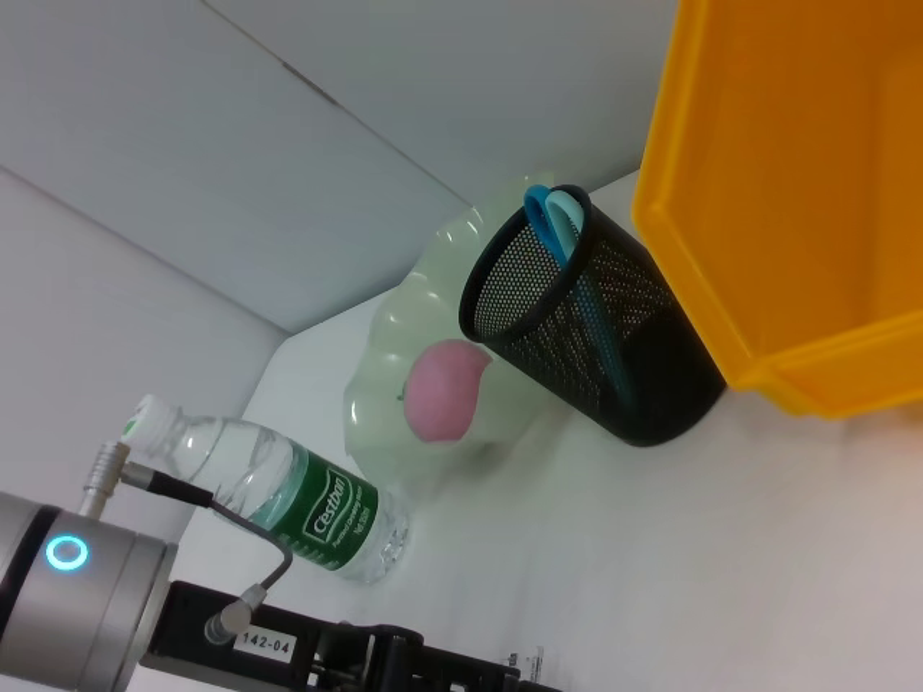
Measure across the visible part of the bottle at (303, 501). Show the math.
True size ≈ 17.6 cm
Opposite edges: (136, 410), (399, 554)
Size in pixels = √((399 - 136)² + (554 - 410)²) = 300 px
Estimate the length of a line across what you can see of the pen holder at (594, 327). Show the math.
True size ≈ 12.7 cm
Opposite edges: (495, 236), (693, 423)
Size in pixels = √((693 - 495)² + (423 - 236)²) = 272 px
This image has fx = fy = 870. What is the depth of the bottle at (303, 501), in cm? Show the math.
Distance from the camera = focal length × true size / size in pixels = 870 × 17.6 / 300 = 51.0 cm
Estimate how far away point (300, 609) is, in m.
0.61
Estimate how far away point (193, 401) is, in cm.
95.8
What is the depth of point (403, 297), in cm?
62.1
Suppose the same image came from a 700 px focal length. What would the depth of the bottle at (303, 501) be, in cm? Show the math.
Distance from the camera = focal length × true size / size in pixels = 700 × 17.6 / 300 = 41.1 cm
